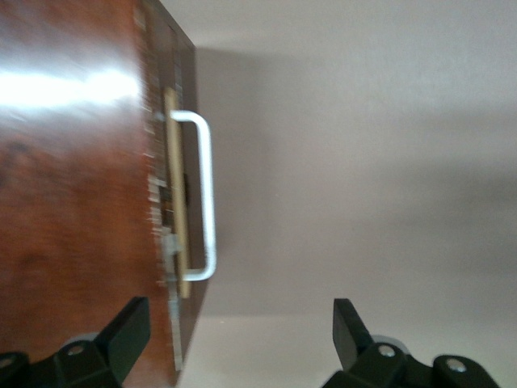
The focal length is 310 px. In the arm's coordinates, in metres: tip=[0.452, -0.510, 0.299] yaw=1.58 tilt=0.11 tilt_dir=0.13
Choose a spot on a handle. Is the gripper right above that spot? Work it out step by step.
Handle: at (207, 194)
Going straight down, the gripper lands at: (251, 199)
Offset right in the picture ≈ -0.038 m
Offset up in the picture ≈ 0.038 m
Picture right, in the arm's axes = (cos(yaw), sin(yaw)) = (cos(1.58), sin(1.58)) = (-0.009, 1.000)
Picture up, in the arm's axes = (-sin(yaw), cos(yaw)) = (-1.000, -0.009)
Move = offset right × picture right + offset up × picture up = -0.038 × (-0.009, 1.000) + 0.038 × (-1.000, -0.009) = (-0.038, -0.038) m
New position = tip + move = (0.452, -0.510) + (-0.038, -0.038) = (0.414, -0.548) m
Length of the move = √((-0.038)² + (-0.038)²) = 0.054 m
Lined up (within 0.02 m)? 0.054 ≥ 0.02, so no
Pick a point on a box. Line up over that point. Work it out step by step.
Box: at (73, 202)
Going straight down, the gripper lands at: (251, 199)
Offset right in the picture ≈ -0.135 m
Offset up in the picture ≈ 0.044 m
Picture right, in the arm's axes = (cos(yaw), sin(yaw)) = (cos(1.58), sin(1.58)) = (-0.009, 1.000)
Picture up, in the arm's axes = (-sin(yaw), cos(yaw)) = (-1.000, -0.009)
Move = offset right × picture right + offset up × picture up = -0.135 × (-0.009, 1.000) + 0.044 × (-1.000, -0.009) = (-0.043, -0.135) m
New position = tip + move = (0.452, -0.510) + (-0.043, -0.135) = (0.409, -0.645) m
Length of the move = √((-0.043)² + (-0.135)²) = 0.142 m
Lined up already (within 0.02 m)? 0.142 ≥ 0.02, so no
